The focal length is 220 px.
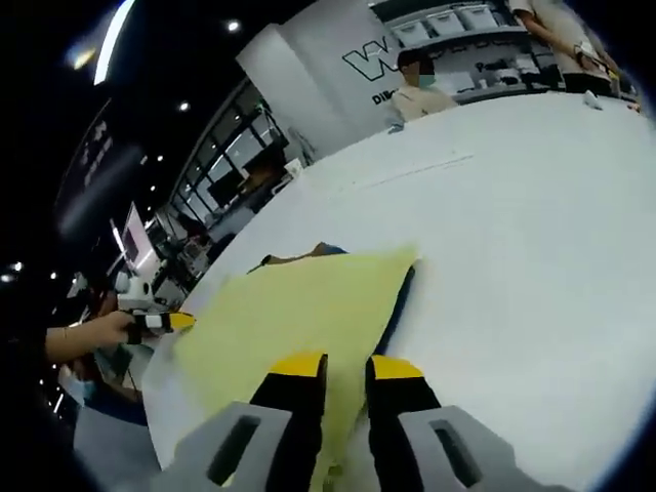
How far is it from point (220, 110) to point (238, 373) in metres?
4.01

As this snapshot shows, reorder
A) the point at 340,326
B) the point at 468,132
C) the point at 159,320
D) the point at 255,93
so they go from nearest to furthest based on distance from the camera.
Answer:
the point at 340,326, the point at 159,320, the point at 468,132, the point at 255,93

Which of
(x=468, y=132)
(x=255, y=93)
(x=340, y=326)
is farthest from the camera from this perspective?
(x=255, y=93)

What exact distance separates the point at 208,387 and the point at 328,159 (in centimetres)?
91.5

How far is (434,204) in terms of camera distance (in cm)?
23.3

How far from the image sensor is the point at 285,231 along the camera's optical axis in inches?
16.18

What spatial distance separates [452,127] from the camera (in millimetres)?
461

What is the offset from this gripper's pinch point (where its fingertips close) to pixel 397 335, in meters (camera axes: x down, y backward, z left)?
(0.000, -0.010, -0.029)

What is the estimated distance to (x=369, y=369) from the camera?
93 mm

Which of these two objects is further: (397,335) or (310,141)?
(310,141)

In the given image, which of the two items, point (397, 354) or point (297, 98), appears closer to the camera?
point (397, 354)

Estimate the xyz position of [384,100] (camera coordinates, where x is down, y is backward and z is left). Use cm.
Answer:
(-172.5, -192.6, -52.1)

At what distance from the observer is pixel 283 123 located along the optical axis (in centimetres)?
210.7

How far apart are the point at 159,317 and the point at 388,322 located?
1.262 feet

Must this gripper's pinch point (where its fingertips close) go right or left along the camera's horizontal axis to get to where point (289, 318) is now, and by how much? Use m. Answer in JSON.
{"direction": "left", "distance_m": 0.055}

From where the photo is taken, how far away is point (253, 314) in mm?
223

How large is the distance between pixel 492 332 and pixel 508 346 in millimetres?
15

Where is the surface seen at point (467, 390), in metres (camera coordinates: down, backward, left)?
(0.073, -0.085, -0.070)

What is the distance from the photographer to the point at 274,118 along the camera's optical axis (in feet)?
6.83

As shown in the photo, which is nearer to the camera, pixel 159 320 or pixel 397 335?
pixel 397 335

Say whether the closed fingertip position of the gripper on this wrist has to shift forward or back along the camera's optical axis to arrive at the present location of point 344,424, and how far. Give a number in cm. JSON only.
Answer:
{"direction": "back", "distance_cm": 3.0}

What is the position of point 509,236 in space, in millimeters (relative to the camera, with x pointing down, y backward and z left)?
(-16, -141, -146)

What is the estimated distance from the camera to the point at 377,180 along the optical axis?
1.240ft

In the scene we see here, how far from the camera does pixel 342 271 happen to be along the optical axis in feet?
0.62

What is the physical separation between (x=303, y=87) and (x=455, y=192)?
266.0 cm

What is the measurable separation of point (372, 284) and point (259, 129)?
8.958 ft

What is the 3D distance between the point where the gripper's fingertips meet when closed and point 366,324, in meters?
0.02
